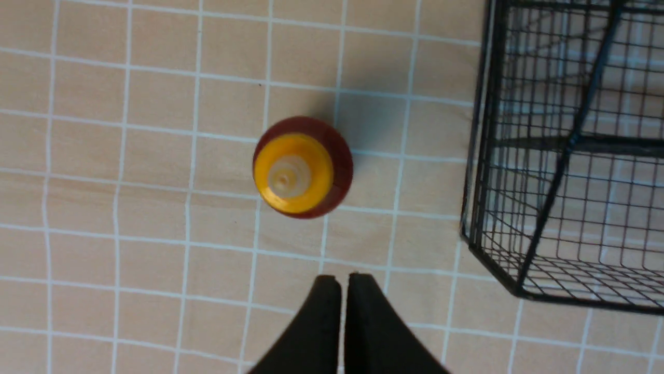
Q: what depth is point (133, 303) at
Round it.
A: Somewhere near 34 centimetres.
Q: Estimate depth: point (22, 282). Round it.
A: 34 centimetres.
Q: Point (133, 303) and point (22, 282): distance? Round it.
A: I'd say 8 centimetres.
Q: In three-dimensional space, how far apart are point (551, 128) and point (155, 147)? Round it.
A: Around 27 centimetres.
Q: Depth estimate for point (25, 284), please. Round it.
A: The depth is 34 centimetres.
